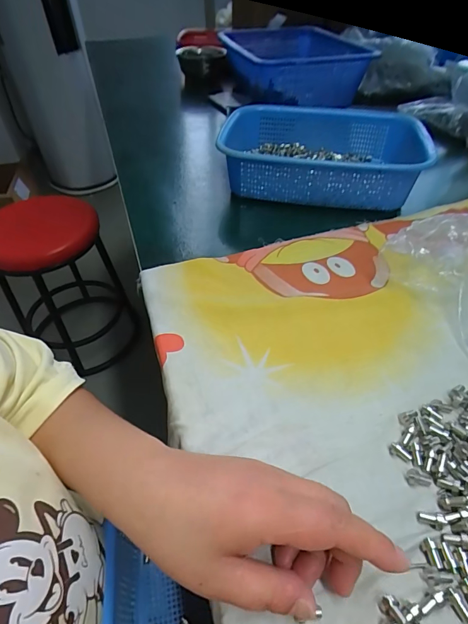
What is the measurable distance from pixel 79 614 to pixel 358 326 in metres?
0.292

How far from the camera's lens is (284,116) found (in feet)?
1.857

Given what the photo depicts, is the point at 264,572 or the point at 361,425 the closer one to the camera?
the point at 264,572

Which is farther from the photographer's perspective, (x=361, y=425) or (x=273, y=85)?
(x=273, y=85)

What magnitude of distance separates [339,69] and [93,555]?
0.778 m

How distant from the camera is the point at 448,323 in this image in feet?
1.144

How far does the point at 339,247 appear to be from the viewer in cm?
43.8

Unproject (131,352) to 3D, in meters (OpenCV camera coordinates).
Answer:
(-0.361, 0.143, 1.282)

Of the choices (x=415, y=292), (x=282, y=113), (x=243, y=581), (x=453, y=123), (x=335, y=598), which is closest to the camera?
(x=243, y=581)

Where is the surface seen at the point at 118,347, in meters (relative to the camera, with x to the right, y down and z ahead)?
(-0.404, 0.124, 1.271)

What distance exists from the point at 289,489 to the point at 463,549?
4.72 inches

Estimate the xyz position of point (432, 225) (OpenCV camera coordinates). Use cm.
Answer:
(20.3, -8.8, 37.2)

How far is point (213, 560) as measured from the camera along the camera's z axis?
7.00 inches

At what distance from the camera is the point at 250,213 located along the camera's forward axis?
51.1 centimetres

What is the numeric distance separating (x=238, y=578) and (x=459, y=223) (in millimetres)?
363

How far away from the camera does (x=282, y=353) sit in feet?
1.074

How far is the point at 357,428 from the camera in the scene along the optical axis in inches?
10.83

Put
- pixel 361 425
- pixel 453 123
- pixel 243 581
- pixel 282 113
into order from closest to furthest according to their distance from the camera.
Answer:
pixel 243 581 → pixel 361 425 → pixel 282 113 → pixel 453 123

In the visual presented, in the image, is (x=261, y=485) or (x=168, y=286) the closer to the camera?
(x=261, y=485)

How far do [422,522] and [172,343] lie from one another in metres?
0.233

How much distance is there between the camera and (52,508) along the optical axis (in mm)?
209

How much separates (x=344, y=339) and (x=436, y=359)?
0.080 metres

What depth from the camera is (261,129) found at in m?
0.574
